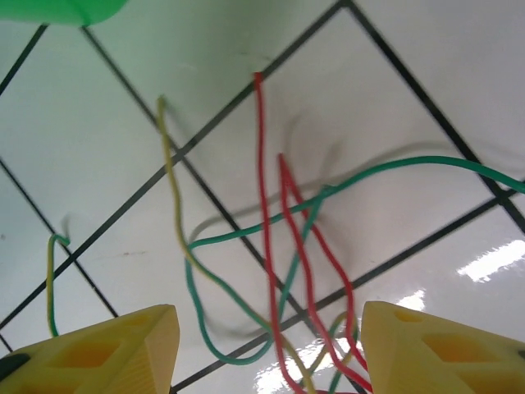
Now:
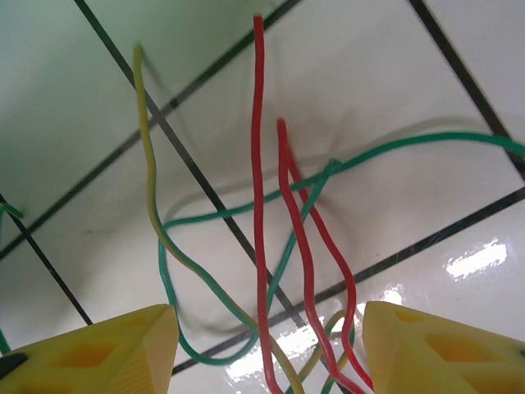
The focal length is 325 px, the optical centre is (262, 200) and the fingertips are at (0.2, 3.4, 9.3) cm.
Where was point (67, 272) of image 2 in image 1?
[108, 289]
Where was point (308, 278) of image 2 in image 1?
[310, 285]
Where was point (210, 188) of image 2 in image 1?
[227, 212]
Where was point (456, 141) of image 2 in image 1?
[431, 164]
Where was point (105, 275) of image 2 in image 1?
[141, 291]
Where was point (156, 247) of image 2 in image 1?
[183, 264]
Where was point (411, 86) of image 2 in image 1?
[387, 119]
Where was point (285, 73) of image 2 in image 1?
[281, 115]
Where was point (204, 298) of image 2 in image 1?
[227, 307]
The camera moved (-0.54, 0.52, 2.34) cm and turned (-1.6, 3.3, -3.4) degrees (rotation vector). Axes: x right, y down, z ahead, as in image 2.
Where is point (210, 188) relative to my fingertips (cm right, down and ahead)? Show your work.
In image 1: (227, 212)
Lens distortion: small
Without the rotation = (227, 212) rotated by (1.6, -3.3, 3.4) degrees = (208, 200)
Shift in y = 200 − 188 = 12 px
Pixels from centre = 200 − 200 = 0 px
Depth = (focal length × move down − pixels from centre × move ahead) ÷ shift = (325 × 0.52 − 0 × 2.34) ÷ 12 = (169 − 0) ÷ 12 = 169 ÷ 12 = 14.1 cm
Right of the camera = (x − centre x) × depth ÷ focal length = (210 − 262) × 14.1 ÷ 325 = -2.3 cm
Down from the camera = (y − centre y) × depth ÷ focal length = (188 − 200) × 14.1 ÷ 325 = -0.5 cm
Offset = (right, down, depth) − fingertips = (-2.3, -0.5, 14.1) − (0.2, 3.4, 9.3) = (-2.5, -3.9, 4.8) cm
Is that point where the fingertips would close? no
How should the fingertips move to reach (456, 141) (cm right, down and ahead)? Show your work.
In image 1: (431, 164)
Lens distortion: small
Without the rotation = (431, 164) rotated by (1.6, -3.3, 3.4) degrees = (410, 165)
Shift in x = 410 − 456 = -46 px
Pixels from centre = 410 − 262 = 148 px
Depth = (focal length × move right − pixels from centre × move ahead) ÷ shift = (325 × (-0.54) − 148 × 2.34) ÷ (-46) = (-175.5 − 346.32) ÷ (-46) = -521.82 ÷ (-46) = 11.3 cm
Right of the camera = (x − centre x) × depth ÷ focal length = (456 − 262) × 11.3 ÷ 325 = 6.7 cm
Down from the camera = (y − centre y) × depth ÷ focal length = (141 − 200) × 11.3 ÷ 325 = -2.1 cm
Offset = (right, down, depth) − fingertips = (6.7, -2.1, 11.3) − (0.2, 3.4, 9.3) = (6.5, -5.5, 2.0) cm
Is that point where the fingertips would close? no
